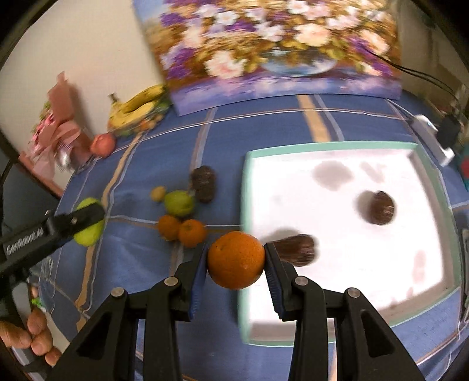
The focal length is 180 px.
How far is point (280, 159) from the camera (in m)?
0.24
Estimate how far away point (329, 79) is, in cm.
28.3
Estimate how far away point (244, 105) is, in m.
0.35
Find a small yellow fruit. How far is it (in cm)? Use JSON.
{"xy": [157, 195], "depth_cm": 26.6}
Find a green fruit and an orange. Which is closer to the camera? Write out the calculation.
Green fruit: at (178, 201), depth ≈ 22.7 cm
Orange: at (236, 256), depth ≈ 9.6 cm
Comparison: 9.6 < 22.7
Answer: orange
